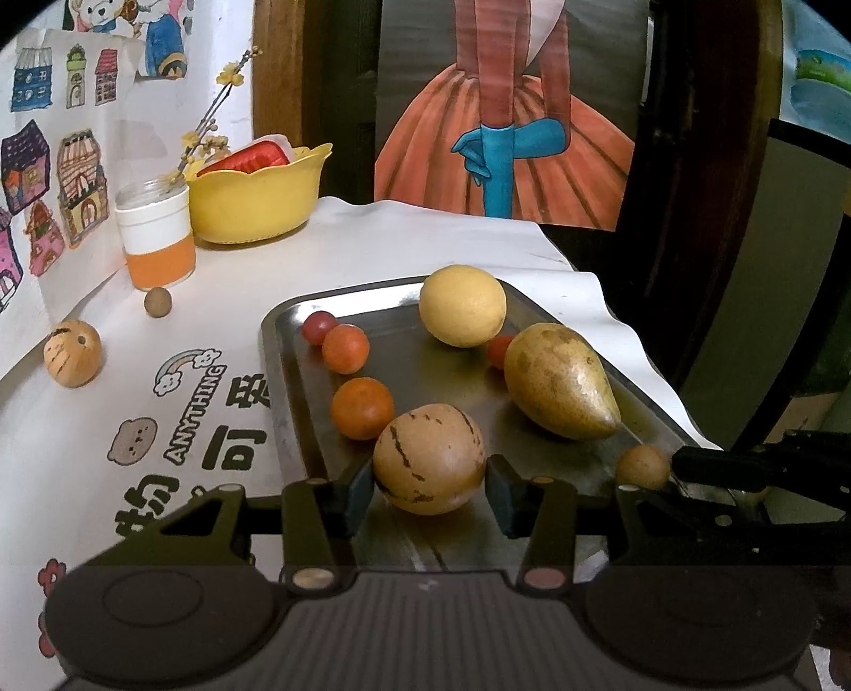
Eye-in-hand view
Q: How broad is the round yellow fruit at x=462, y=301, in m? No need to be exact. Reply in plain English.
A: To fit around the round yellow fruit at x=462, y=301, the fingers should spread 0.06 metres.
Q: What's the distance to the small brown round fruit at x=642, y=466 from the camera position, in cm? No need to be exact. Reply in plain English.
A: From the viewpoint of this photo, the small brown round fruit at x=642, y=466 is 17 centimetres away.
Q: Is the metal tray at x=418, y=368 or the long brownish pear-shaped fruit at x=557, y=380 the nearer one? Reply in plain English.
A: In the depth comparison of the metal tray at x=418, y=368 and the long brownish pear-shaped fruit at x=557, y=380, the closer one is the long brownish pear-shaped fruit.
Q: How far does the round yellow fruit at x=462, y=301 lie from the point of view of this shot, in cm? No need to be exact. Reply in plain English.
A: The round yellow fruit at x=462, y=301 has a depth from the camera of 24 centimetres.
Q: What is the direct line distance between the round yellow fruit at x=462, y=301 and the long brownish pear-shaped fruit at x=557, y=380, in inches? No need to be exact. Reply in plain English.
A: The distance separating the round yellow fruit at x=462, y=301 and the long brownish pear-shaped fruit at x=557, y=380 is roughly 3 inches.
